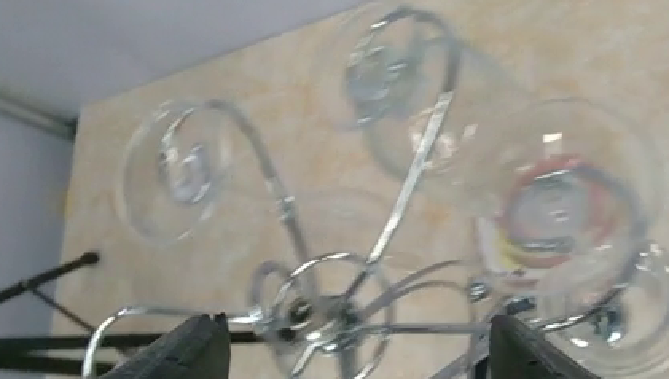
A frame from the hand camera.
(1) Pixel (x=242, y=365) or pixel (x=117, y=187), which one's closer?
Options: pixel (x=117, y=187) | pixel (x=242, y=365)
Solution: pixel (x=242, y=365)
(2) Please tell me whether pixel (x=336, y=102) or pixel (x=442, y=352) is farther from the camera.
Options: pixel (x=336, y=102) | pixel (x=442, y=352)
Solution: pixel (x=336, y=102)
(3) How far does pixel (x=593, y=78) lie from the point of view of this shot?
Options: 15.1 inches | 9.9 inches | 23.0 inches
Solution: 23.0 inches
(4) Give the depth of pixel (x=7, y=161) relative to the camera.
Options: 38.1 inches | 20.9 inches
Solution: 38.1 inches
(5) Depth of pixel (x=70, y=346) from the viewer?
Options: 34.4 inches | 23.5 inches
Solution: 23.5 inches
